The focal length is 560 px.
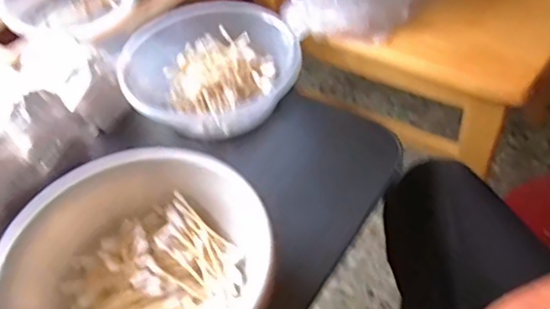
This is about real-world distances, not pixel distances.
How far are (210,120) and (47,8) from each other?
39.8 centimetres

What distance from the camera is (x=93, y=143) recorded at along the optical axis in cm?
56.5

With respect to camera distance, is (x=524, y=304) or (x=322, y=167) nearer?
(x=524, y=304)

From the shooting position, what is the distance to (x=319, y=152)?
21.52 inches

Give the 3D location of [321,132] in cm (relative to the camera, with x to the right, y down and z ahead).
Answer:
(4.6, -2.2, 55.5)

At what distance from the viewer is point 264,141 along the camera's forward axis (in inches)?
21.59

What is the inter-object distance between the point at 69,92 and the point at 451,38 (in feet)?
1.59

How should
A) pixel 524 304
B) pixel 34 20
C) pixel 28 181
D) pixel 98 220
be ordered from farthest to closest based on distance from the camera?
pixel 34 20, pixel 28 181, pixel 98 220, pixel 524 304

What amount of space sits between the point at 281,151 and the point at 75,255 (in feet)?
0.67

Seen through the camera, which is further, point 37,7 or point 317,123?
point 37,7

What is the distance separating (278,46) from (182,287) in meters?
0.26

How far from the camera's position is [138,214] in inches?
18.50

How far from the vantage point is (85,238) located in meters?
0.45

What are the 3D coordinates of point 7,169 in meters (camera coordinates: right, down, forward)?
(-0.230, 0.013, 0.499)

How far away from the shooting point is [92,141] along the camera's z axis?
56.5cm

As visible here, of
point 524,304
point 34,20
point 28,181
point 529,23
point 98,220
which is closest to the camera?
point 524,304

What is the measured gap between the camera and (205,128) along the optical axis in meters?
0.52

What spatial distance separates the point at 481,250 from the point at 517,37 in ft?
1.16

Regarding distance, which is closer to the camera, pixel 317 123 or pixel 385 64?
pixel 317 123

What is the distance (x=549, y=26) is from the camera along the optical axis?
2.281 feet

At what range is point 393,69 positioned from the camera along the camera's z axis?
73.7 cm

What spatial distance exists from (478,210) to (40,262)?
0.37 metres

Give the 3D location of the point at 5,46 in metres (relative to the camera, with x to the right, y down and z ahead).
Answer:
(-0.348, -0.140, 0.749)
